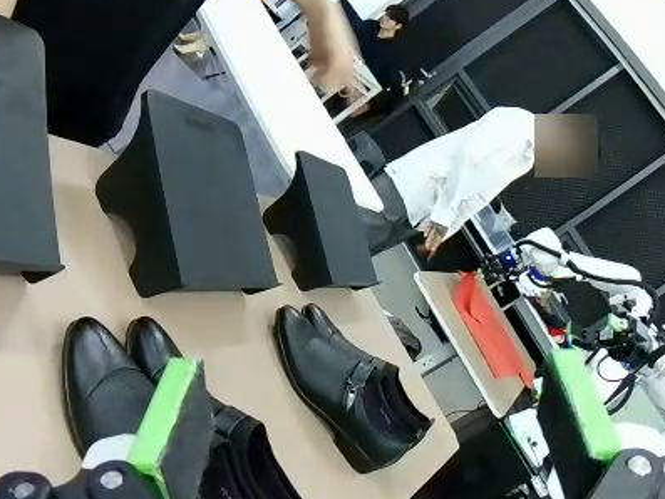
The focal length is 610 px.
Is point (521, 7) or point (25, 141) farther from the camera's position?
point (521, 7)

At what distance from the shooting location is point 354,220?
3.850 feet

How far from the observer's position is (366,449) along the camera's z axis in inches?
31.65

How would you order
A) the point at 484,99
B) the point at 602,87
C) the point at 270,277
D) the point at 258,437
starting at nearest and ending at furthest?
the point at 258,437
the point at 270,277
the point at 602,87
the point at 484,99

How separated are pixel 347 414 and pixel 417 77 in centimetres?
446.7

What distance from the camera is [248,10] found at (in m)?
1.817

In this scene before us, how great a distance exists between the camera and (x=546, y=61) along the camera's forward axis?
14.550 ft

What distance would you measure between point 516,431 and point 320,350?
4.656ft

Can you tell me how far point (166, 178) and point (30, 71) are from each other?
8.11 inches

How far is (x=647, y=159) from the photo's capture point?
406.4 centimetres

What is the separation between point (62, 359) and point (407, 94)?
182.92 inches

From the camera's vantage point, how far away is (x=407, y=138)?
193.22 inches

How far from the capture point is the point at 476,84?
15.433ft

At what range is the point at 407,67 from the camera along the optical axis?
494.4cm

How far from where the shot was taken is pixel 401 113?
493.5cm

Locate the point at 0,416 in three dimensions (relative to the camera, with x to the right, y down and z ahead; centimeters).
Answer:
(-26.4, 13.6, 42.3)

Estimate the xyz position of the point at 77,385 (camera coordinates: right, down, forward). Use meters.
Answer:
(-0.219, 0.119, 0.485)

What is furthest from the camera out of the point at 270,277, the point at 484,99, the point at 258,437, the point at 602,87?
the point at 484,99

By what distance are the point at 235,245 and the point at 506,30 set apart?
14.546 ft

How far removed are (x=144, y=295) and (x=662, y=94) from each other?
4247 mm

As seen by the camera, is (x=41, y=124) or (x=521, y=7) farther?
(x=521, y=7)

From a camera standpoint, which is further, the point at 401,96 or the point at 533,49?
the point at 401,96

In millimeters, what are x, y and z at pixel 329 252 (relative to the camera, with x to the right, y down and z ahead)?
(-6, 5, 1024)
